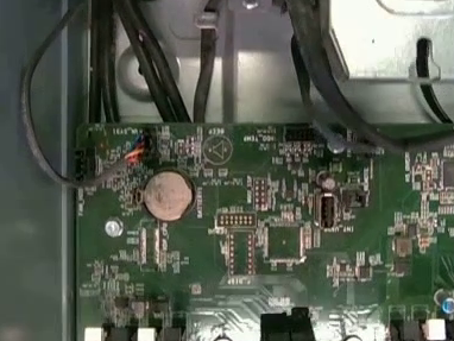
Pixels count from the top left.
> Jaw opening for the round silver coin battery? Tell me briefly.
About 22 mm across.
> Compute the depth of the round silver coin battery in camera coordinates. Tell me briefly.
Close to 194 mm.
